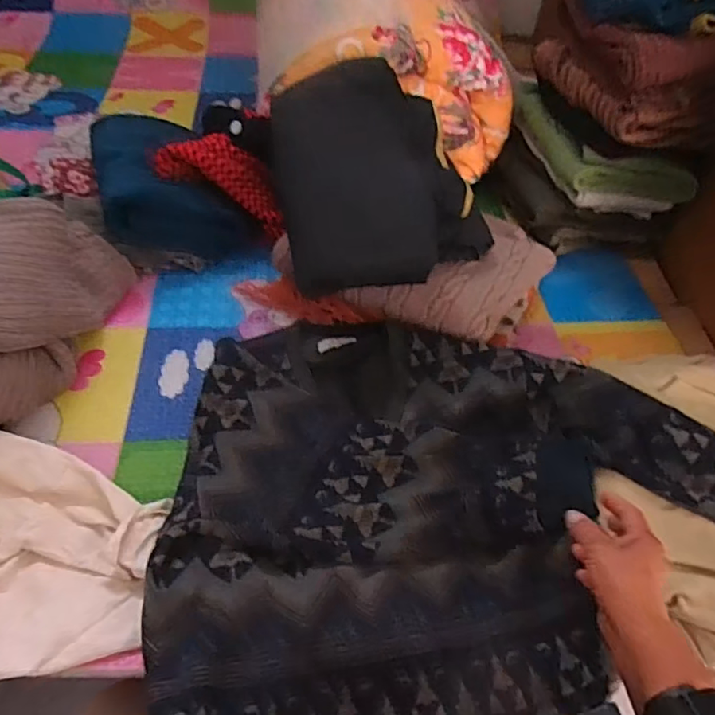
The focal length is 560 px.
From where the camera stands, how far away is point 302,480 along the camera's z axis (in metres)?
0.628

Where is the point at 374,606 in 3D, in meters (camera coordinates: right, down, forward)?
(0.017, 0.246, 0.550)

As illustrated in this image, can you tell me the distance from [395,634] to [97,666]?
0.269 m

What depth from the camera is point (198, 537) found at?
1.800 feet

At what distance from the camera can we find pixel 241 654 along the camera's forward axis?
1.617 ft

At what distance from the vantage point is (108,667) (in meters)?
0.491

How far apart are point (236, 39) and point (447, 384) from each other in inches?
49.18

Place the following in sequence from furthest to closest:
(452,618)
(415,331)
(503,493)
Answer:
1. (415,331)
2. (503,493)
3. (452,618)

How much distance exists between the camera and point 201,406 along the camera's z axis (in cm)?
66.5

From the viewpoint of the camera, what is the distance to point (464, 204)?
74.3cm

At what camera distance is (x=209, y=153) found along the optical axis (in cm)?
85.7

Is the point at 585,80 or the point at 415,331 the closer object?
the point at 415,331

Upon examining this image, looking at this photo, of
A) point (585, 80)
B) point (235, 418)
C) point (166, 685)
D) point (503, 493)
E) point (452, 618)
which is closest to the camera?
point (166, 685)

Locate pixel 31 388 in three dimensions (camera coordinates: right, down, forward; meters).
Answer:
(-0.386, 0.037, 0.658)

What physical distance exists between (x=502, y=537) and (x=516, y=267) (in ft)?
1.221

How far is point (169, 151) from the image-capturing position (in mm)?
847

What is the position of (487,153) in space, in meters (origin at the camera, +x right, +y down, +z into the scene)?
(0.240, -0.377, 1.026)

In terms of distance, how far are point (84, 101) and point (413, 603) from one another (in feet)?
4.144

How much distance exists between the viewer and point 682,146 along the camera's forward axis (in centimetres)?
80.6

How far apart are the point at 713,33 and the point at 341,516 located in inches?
28.74

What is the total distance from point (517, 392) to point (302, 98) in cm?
50.7

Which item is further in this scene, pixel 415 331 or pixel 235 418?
pixel 415 331

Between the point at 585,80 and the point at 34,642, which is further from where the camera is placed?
the point at 585,80
